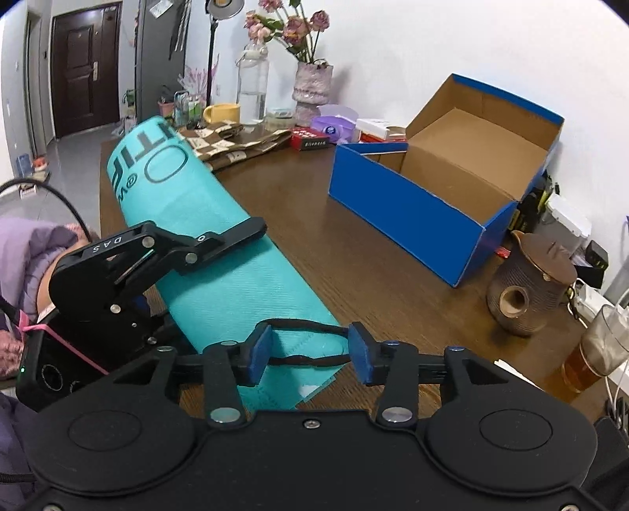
How far away does the strip seen at (304, 324) sit from the point where this was shot, in cm? Digits only. -> 15.0
Range to the wooden table seen at (374, 275), in cm? Digits only. -> 36.5
please estimate depth for the teal shopping bag seen at (252, 288)
Answer in cm. Digits only. -> 16.1
At what distance from the camera does pixel (397, 261) appear, in cm? Digits only. -> 39.5
Depth estimate for the yellow mug seen at (221, 114), please. Answer in cm. Digits only. -> 76.4
Find which of the open blue cardboard box seen at (444, 219) and pixel (173, 200) lies farther from the camera. -> open blue cardboard box seen at (444, 219)
how much further back is pixel (289, 324) compared to pixel (424, 370)
Answer in cm. Digits only. -> 6.8
